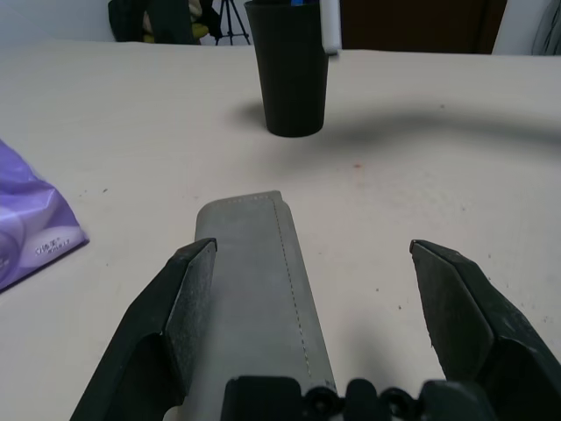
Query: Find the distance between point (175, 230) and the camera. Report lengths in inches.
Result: 9.4
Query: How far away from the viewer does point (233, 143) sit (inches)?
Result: 13.5
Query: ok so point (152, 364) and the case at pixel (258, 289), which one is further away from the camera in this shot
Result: case at pixel (258, 289)
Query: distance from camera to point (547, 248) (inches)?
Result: 7.9
